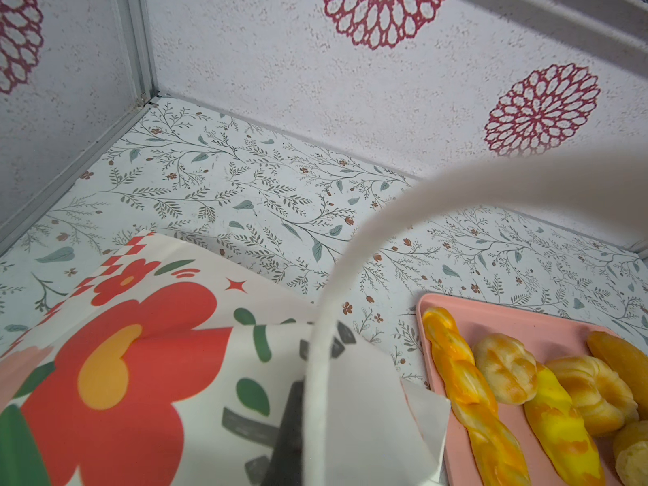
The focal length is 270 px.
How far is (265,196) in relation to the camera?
43.6 cm

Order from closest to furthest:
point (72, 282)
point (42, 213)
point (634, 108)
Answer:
point (72, 282)
point (42, 213)
point (634, 108)

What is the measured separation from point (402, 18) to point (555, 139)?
0.378 metres

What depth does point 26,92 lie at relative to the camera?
32.3 cm

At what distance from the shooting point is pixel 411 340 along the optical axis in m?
0.369

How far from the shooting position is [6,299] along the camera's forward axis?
254 mm

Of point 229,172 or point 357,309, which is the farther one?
point 229,172

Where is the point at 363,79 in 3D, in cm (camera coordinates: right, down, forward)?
(7.0, -28.3, 50.6)

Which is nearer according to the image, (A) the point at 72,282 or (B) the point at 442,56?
(A) the point at 72,282

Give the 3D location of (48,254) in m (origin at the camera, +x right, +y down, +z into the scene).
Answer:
(-0.310, 0.012, 0.289)

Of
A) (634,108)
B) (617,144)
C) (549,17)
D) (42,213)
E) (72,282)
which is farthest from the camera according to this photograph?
(617,144)

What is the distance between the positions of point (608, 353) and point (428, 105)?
18.34 inches

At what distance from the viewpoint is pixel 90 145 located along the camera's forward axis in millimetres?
447

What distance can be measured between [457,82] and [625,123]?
31.6 centimetres

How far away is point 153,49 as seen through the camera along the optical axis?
0.496m

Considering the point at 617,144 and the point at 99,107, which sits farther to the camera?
the point at 617,144

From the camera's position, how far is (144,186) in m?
0.378

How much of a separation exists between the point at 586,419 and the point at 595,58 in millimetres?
501

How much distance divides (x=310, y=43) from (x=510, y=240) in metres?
0.519

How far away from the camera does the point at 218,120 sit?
0.511 meters

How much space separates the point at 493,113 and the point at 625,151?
0.270m

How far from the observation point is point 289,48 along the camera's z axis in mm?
480

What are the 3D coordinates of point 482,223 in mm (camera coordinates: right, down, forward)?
(320, -37, 573)
